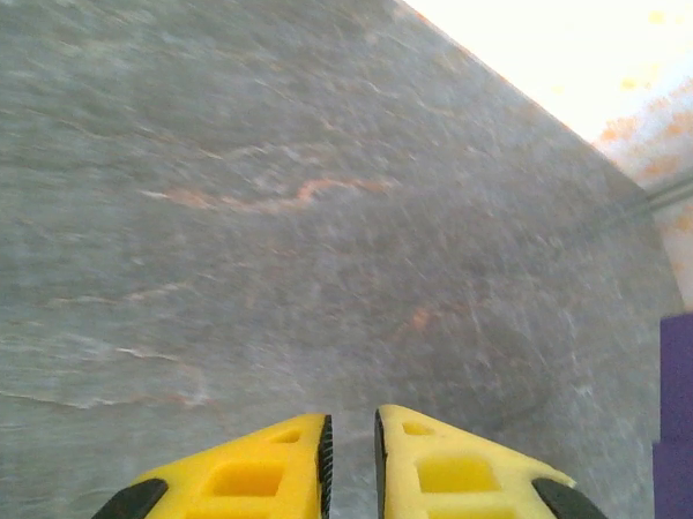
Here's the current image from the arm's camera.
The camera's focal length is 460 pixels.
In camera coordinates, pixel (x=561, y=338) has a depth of 41.3 centimetres.
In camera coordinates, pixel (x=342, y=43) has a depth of 37.7 centimetres.
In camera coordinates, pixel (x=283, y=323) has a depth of 24.4 centimetres.
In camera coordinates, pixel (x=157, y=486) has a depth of 6.4 centimetres.
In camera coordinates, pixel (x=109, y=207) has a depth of 21.1 centimetres.
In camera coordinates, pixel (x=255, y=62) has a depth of 30.6 centimetres.
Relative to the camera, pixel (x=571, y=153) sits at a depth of 61.0 centimetres.
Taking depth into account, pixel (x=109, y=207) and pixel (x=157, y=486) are 17.9 centimetres apart.
